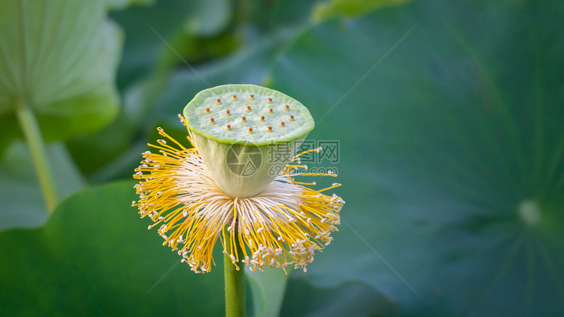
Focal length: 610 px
### Ignore everything else; how wide is the lotus seed pod at x=246, y=134?
A) 72mm B) 37mm C) 19mm D) 139mm
B)

### need distance the lotus seed pod at x=246, y=134 to the green seed pod top at x=246, y=116
(Unit: millimetres) Roughly is fine.
10mm

### The green seed pod top at x=246, y=116 length?
A) 21mm B) 42mm
B)

